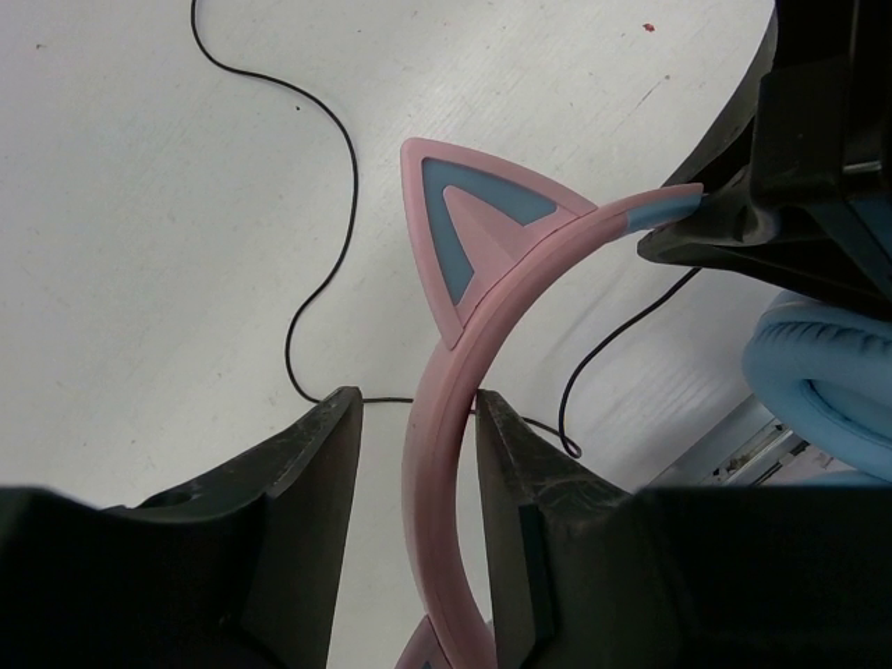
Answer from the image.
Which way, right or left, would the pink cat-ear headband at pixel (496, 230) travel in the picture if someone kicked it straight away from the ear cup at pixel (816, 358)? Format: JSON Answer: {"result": "left"}
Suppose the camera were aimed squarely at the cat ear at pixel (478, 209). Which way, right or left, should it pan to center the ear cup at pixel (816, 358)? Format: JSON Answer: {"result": "right"}
